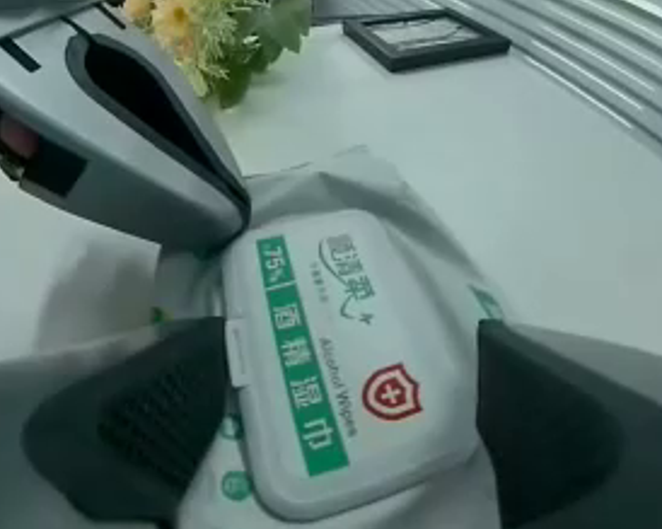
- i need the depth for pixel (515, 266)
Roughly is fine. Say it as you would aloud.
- One hundred ninety-two millimetres.
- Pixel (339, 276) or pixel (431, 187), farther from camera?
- Pixel (431, 187).
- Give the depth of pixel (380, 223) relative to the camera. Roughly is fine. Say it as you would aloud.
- One hundred fifty-two millimetres.
